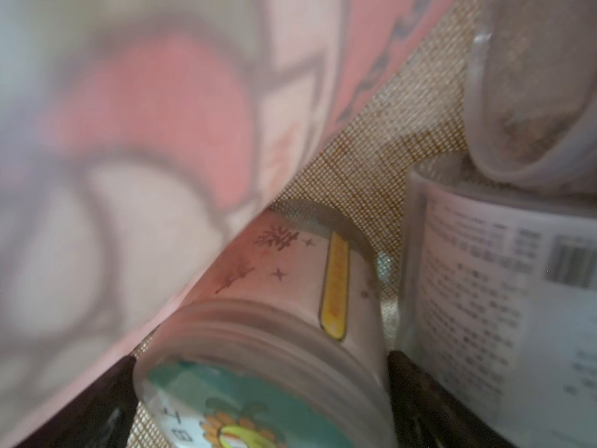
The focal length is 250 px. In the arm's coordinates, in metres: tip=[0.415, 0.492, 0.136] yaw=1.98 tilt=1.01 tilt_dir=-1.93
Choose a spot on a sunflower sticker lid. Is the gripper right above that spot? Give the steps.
Sunflower sticker lid: at (213, 419)
Spot straight below the gripper: (264, 365)
Offset right in the picture: about 0.002 m
Offset up in the picture: about -0.010 m
Picture right, in the arm's axes = (cos(yaw), sin(yaw)) = (cos(1.98), sin(1.98)) = (-0.398, 0.917)
Picture up, in the arm's axes = (-sin(yaw), cos(yaw)) = (-0.917, -0.398)
Move = offset right * picture right + offset up * picture up = 0.002 * (-0.398, 0.917) + (-0.010) * (-0.917, -0.398) = (0.008, 0.006) m
New position = tip + move = (0.415, 0.492) + (0.008, 0.006) = (0.423, 0.498) m
Length of the move = sqrt(0.008^2 + 0.006^2) = 0.010 m
Lined up (within 0.02 m)? 0.010 < 0.02, so yes
